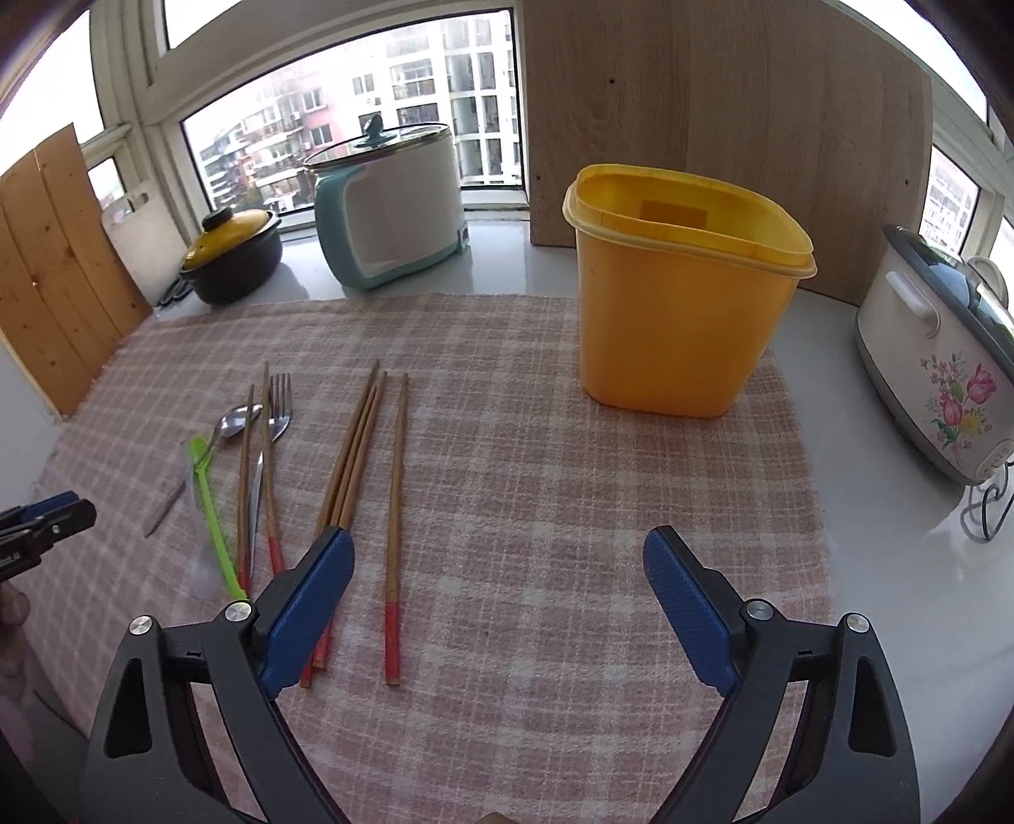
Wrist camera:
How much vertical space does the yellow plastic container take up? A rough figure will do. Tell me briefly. It's 6 in tall.
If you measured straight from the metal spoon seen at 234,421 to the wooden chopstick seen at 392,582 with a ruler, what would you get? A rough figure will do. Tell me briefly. Best guess: 8 in.
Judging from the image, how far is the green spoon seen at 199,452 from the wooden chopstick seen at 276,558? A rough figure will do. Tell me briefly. I'd say 6 in.
